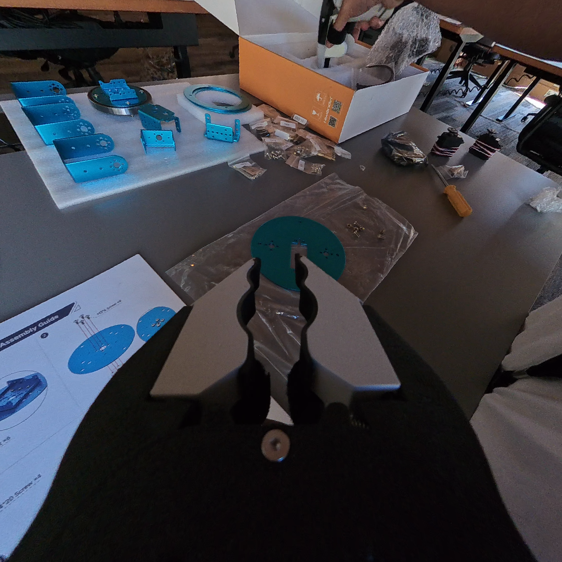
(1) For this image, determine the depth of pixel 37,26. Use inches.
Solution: About 30.0 in.
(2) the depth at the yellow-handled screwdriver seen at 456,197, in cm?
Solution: The camera is 39.8 cm from the yellow-handled screwdriver seen at 456,197.
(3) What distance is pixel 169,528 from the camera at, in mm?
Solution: 39 mm or so.
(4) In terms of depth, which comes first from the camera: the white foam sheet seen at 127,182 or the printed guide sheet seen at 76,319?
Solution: The printed guide sheet.
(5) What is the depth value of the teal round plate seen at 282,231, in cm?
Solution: It's roughly 31.0 cm from the lens.
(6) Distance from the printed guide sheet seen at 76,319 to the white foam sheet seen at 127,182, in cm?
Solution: 19.3 cm
